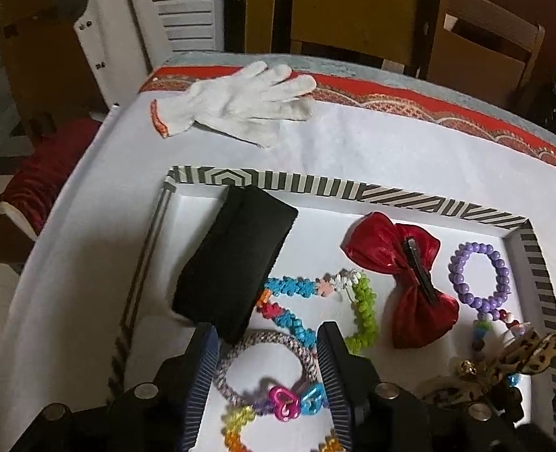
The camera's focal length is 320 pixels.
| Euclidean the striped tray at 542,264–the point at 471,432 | 25.2 centimeters |
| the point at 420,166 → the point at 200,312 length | 26.5 centimeters |
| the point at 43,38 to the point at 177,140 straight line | 70.6 centimeters |
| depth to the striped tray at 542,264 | 21.4 centimeters |
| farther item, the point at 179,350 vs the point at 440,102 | The point at 440,102 |
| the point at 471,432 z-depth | 5.5 centimeters |
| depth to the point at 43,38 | 55.4 centimeters |
